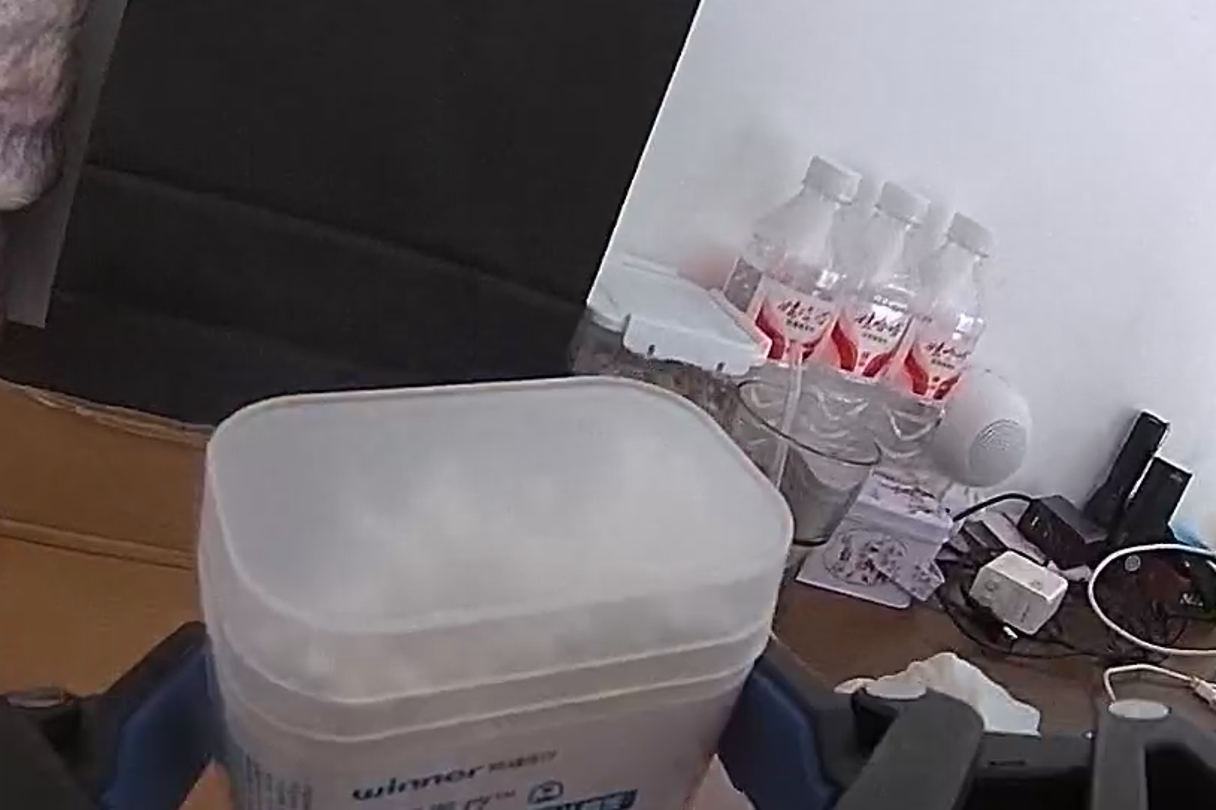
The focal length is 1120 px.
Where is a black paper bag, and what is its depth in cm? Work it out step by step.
Pixel: (401, 44)
Edges: (112, 58), (615, 219)
Span in the image = sqrt((615 - 112)^2 + (219 - 58)^2) = 528 px
True span ≈ 25.0 cm
Depth = focal length * true span / span in the image = 1120 * 25.0 / 528 = 53.0 cm
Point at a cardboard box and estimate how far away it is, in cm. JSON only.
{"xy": [27, 543], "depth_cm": 42.6}
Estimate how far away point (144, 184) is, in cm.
50.0
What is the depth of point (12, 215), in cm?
52.6
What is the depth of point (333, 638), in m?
0.104
